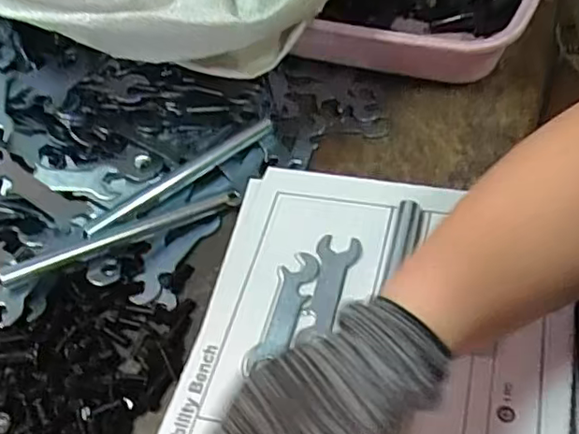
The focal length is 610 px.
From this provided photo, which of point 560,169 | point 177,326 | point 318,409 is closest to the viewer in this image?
point 318,409

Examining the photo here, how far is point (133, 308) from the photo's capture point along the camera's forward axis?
1.443 feet

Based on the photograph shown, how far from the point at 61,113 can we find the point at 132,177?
77 mm

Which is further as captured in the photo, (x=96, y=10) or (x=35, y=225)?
(x=35, y=225)

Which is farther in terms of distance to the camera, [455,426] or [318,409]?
[455,426]

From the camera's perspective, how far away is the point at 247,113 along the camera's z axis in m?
0.545

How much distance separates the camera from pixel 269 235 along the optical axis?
0.446m

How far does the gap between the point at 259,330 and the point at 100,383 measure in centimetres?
10.9

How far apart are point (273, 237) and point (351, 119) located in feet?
0.498

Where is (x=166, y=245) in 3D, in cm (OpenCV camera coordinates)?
(-9.7, 2.2, 47.8)

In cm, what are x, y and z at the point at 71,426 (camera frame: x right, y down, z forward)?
(-13.8, 13.3, 38.5)

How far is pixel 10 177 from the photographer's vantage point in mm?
446

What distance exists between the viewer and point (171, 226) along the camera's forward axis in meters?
0.475

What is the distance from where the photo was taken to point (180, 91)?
53.8cm

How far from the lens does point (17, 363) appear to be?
1.302ft

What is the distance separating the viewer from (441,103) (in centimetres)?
53.1

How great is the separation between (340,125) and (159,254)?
19.3cm

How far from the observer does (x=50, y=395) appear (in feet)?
1.283

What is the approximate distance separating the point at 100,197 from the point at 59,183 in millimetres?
33

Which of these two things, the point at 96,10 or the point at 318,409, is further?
the point at 96,10

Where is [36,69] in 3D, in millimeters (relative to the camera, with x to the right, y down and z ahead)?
(-200, -116, 478)

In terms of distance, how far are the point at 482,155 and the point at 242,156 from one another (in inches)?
7.79

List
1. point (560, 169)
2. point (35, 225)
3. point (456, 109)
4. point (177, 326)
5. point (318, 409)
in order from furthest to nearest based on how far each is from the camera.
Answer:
point (456, 109) → point (35, 225) → point (177, 326) → point (560, 169) → point (318, 409)
